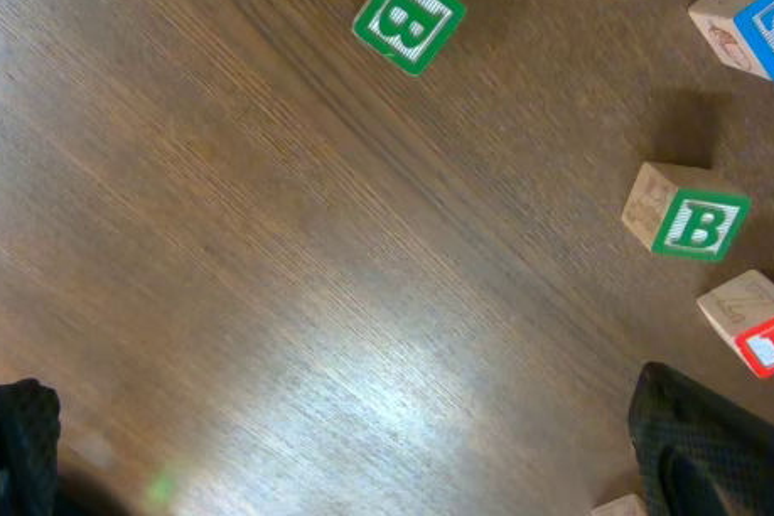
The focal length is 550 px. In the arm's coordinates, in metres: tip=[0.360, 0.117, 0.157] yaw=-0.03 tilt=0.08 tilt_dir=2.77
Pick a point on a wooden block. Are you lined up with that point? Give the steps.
Wooden block: pixel (763, 324)
Going straight down, the gripper lands at: (355, 136)
Gap right in the picture: about 0.180 m
Gap up in the picture: about -0.070 m
Picture right, in the arm's axes = (cos(yaw), sin(yaw)) = (cos(-0.03), sin(-0.03)) = (1.000, -0.030)
Picture up, in the arm's axes = (-sin(yaw), cos(yaw)) = (0.030, 1.000)
Move = gap right * picture right + gap up * picture up = 0.180 * (1.000, -0.030) + (-0.070) * (0.030, 1.000) = (0.178, -0.075) m
Goal = tip + move = (0.360, 0.117) + (0.178, -0.075) = (0.538, 0.042) m
Length of the move = sqrt(0.178^2 + (-0.075)^2) = 0.193 m
Lined up (within 0.02 m)? 0.193 >= 0.02, so no
